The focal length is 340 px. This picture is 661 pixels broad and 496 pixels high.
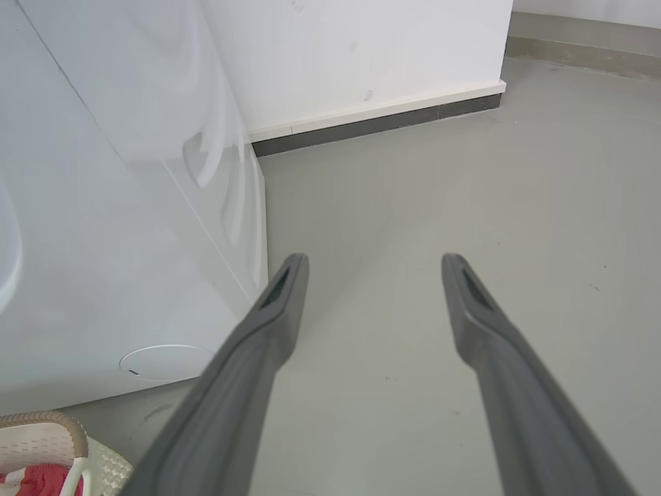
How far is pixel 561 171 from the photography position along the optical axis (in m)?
0.72

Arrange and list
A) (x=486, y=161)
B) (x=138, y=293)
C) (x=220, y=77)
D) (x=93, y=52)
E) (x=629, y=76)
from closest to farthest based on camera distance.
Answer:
(x=93, y=52)
(x=138, y=293)
(x=220, y=77)
(x=486, y=161)
(x=629, y=76)

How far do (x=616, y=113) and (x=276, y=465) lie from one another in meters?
1.14

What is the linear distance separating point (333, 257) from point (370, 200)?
0.17 meters

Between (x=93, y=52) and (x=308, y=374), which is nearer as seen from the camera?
(x=93, y=52)

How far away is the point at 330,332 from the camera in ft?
1.86

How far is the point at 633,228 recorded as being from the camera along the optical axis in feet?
1.94

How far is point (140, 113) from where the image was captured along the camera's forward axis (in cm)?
30.2

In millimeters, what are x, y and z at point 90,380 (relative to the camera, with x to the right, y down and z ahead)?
(-314, 174, 475)

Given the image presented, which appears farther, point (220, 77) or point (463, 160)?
point (463, 160)

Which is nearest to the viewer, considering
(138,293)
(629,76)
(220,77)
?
(138,293)

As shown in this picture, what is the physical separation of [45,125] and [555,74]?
1290 mm

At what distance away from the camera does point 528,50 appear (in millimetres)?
1118

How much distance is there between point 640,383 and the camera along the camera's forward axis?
42.5 cm

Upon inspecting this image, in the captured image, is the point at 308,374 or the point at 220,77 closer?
the point at 308,374

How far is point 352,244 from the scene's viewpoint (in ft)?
2.25

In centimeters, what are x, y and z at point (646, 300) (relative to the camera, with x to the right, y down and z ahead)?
(51.9, 8.7, 49.8)

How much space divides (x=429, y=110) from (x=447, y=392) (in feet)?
2.38

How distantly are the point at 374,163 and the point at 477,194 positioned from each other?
26.4cm

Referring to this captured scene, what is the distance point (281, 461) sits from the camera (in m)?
0.46

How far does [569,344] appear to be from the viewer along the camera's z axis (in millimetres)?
480

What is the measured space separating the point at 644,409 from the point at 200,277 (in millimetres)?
585

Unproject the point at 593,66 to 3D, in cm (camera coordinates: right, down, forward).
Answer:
(87.5, -60.9, 102.1)
